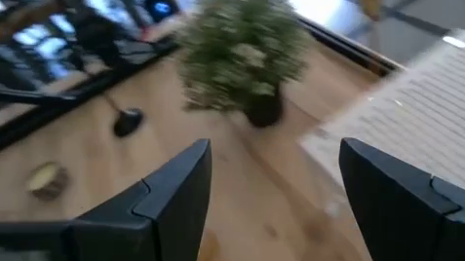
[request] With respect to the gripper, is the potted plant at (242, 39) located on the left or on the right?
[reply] left
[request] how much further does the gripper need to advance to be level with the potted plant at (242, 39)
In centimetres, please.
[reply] 27.4
